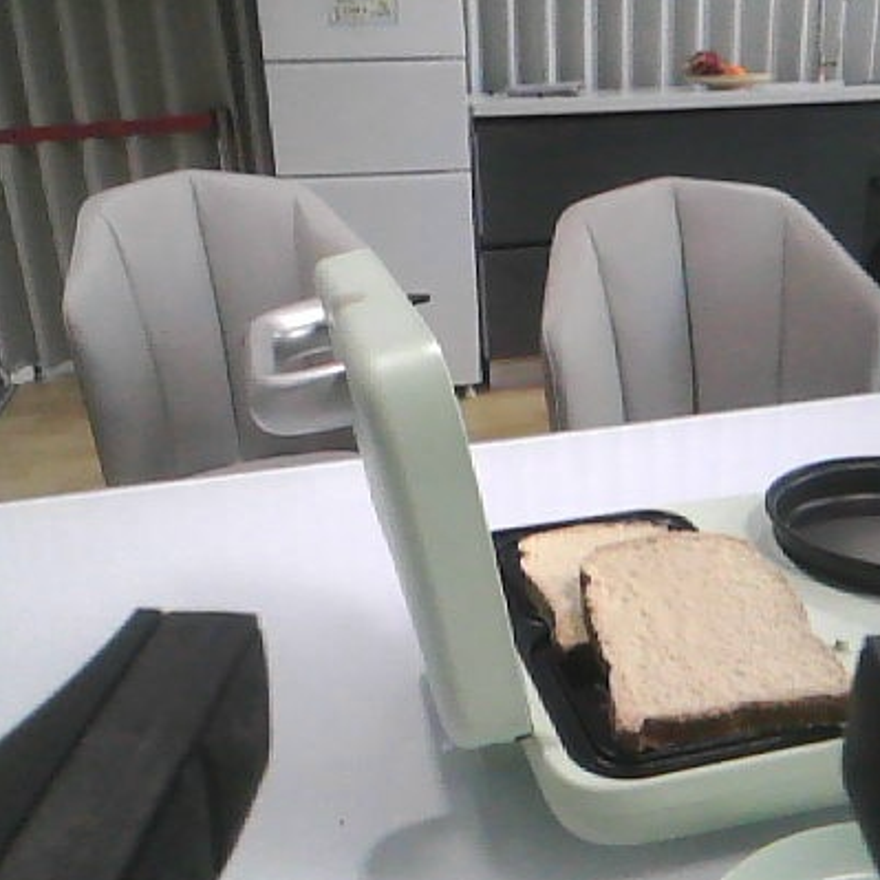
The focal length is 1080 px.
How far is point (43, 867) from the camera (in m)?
0.07
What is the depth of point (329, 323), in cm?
45.6
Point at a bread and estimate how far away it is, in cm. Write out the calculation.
Pixel: (711, 653)
Edge pixels: (597, 652), (806, 618)
Size in the image = √((806 - 597)² + (652 - 618)²) = 212 px
Actual size ≈ 9.9 cm
Depth = focal length × actual size / size in the image = 1080 × 9.9 / 212 = 50.4 cm
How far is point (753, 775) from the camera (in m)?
0.44
